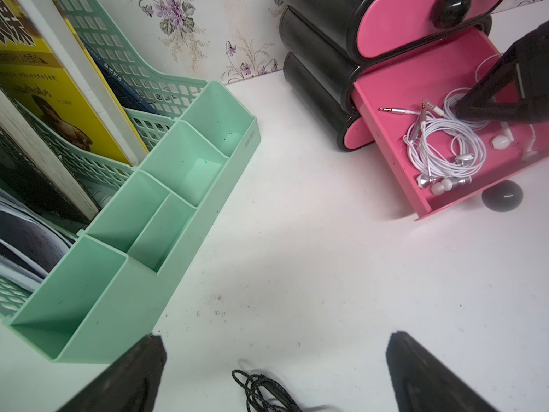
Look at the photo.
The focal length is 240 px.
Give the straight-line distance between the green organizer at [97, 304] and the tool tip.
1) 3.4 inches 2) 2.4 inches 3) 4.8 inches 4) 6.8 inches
4
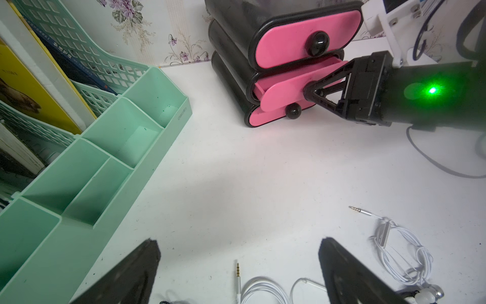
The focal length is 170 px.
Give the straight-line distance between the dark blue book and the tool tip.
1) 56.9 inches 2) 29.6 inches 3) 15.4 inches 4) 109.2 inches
3
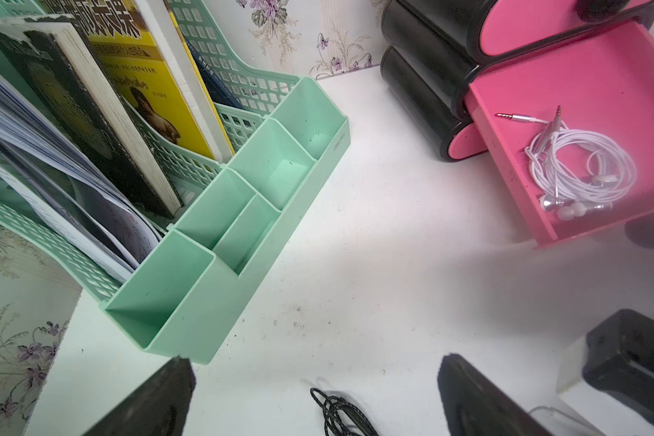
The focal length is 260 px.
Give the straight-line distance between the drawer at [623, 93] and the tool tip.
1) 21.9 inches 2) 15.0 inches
2
